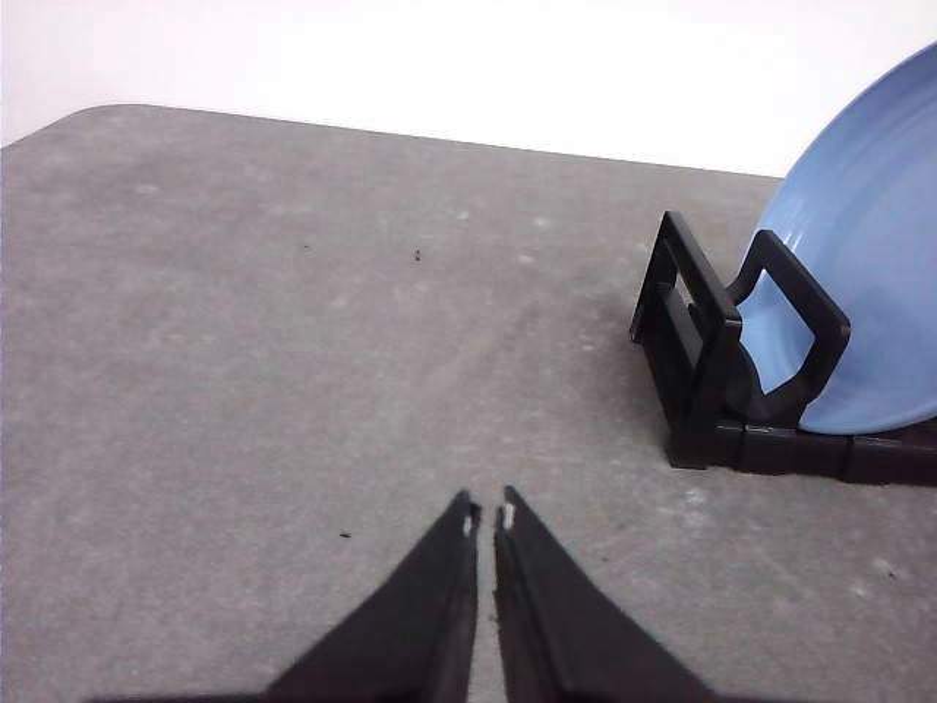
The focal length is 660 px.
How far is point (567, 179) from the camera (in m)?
0.641
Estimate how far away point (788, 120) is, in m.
0.687
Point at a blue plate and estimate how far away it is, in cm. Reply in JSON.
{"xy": [854, 208], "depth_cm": 36.6}
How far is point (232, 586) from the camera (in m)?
0.232
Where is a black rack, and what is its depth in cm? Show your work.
Location: (726, 423)
Edge pixels: (777, 473), (797, 259)
Apparent size = √((797 - 777)² + (473 - 259)²) = 215 px
Actual size ≈ 10.5 cm
Depth = focal length × actual size / apparent size = 660 × 10.5 / 215 = 32.2 cm
